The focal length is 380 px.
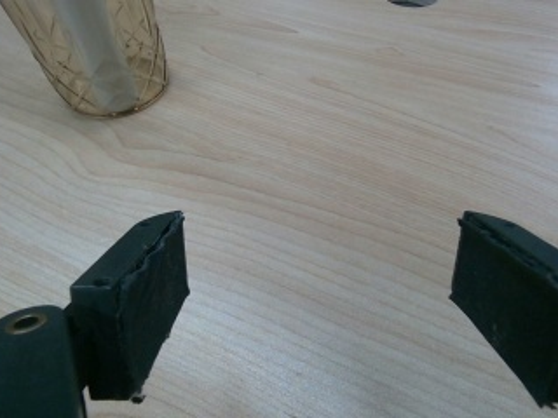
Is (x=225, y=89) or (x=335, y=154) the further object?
(x=225, y=89)

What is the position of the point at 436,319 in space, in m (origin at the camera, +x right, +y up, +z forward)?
(0.066, -0.046, 0.155)

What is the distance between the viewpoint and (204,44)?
0.946 feet

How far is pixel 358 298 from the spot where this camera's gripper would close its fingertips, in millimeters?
63

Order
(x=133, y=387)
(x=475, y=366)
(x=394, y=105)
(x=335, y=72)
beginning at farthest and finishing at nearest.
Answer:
(x=335, y=72), (x=394, y=105), (x=475, y=366), (x=133, y=387)

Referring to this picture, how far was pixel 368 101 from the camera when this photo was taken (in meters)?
0.24

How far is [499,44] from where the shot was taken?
279 millimetres

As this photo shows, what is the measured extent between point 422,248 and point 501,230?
0.323 feet

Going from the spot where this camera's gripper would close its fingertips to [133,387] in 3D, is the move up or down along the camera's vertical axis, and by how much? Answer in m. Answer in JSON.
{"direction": "down", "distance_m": 0.026}

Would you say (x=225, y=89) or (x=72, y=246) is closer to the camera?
(x=72, y=246)

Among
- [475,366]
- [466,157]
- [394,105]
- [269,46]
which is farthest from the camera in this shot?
[269,46]

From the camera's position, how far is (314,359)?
0.15m

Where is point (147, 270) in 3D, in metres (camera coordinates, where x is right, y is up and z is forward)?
(-0.026, -0.012, 0.074)

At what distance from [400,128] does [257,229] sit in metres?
0.11

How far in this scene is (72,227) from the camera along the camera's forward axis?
0.19 m

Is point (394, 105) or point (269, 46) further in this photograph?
point (269, 46)

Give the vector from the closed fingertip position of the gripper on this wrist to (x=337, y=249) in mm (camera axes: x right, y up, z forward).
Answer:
(16, -13, 65)

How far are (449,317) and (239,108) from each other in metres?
0.17

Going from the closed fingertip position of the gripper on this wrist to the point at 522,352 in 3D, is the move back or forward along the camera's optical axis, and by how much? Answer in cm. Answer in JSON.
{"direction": "back", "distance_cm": 4.0}

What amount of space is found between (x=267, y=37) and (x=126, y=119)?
0.13 metres

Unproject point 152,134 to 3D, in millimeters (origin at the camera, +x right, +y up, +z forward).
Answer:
(-75, 44, 228)

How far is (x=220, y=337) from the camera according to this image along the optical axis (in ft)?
0.51

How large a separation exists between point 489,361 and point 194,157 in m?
0.17

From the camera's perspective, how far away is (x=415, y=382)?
0.464 feet

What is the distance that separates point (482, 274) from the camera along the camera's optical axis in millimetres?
84

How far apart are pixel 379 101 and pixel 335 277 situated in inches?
5.10

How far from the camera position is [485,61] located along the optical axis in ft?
0.87
